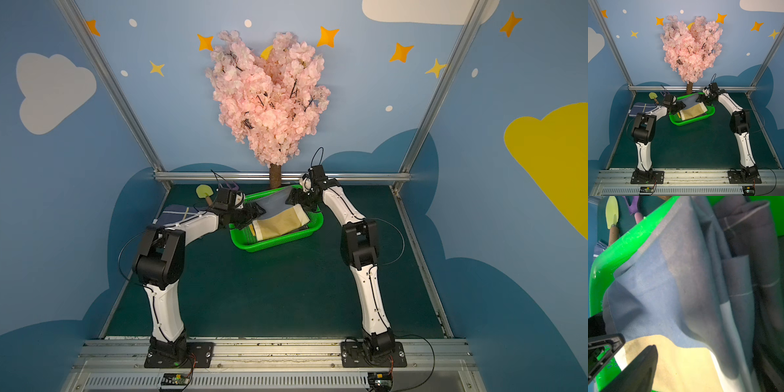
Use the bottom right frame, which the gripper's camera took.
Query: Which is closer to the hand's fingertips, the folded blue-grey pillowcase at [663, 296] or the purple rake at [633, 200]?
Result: folded blue-grey pillowcase
